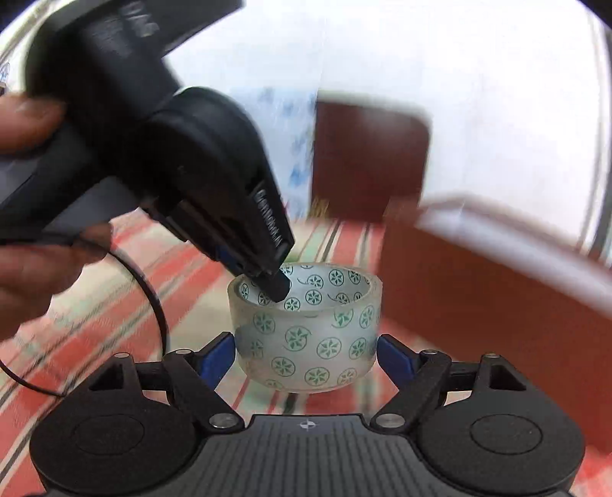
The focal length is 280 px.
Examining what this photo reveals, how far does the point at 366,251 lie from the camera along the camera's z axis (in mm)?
399

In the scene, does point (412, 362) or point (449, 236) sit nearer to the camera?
point (412, 362)

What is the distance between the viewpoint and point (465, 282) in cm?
18.1

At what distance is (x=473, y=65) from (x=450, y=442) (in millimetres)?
629

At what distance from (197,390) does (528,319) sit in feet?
0.63

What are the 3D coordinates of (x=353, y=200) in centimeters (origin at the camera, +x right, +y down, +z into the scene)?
(7.8, -12.8, 51.2)

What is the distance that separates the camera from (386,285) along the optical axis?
0.25m

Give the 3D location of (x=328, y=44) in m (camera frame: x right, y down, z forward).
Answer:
(0.033, -0.426, 0.413)

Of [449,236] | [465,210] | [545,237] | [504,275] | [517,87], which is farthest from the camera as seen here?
[517,87]

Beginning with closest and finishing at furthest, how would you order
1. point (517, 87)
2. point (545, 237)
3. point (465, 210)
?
point (545, 237) → point (465, 210) → point (517, 87)

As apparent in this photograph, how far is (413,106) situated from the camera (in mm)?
444

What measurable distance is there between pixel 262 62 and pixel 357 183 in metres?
0.31

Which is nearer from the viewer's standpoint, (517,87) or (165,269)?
(165,269)

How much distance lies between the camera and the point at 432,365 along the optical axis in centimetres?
8.3

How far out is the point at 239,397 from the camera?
16.7 centimetres

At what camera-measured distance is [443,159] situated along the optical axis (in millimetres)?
477

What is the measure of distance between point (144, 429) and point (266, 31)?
0.62 meters

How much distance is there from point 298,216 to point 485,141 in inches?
16.39

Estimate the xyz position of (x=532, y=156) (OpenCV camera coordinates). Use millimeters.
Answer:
(478, -243, 434)

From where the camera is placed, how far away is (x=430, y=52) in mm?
390

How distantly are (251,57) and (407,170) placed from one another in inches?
14.97

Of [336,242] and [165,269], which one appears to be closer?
[165,269]

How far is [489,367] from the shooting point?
0.248ft
